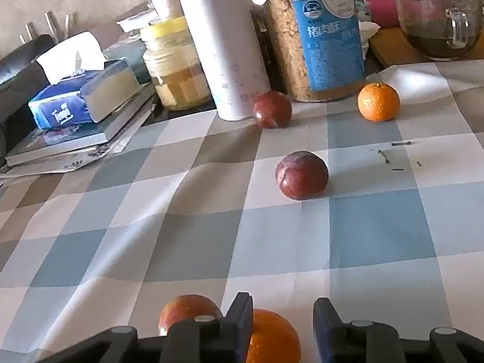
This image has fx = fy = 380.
Check this for me: is the brownish egg-shaped fruit at (301, 174) wider than 1 centimeter?
Answer: yes
Which side of the yellow-lidded jar at (171, 58) is the orange at (273, 356) on in the image, left or right?
Answer: right
If the brownish egg-shaped fruit at (301, 174) stays put, which way does the yellow-lidded jar at (171, 58) go to reach it, right or left?
Answer: right
Pretend the robot grabs the brownish egg-shaped fruit at (301, 174) and brings it to the red fruit at (182, 307). Does the gripper carry it left or right in the frame?
Answer: left
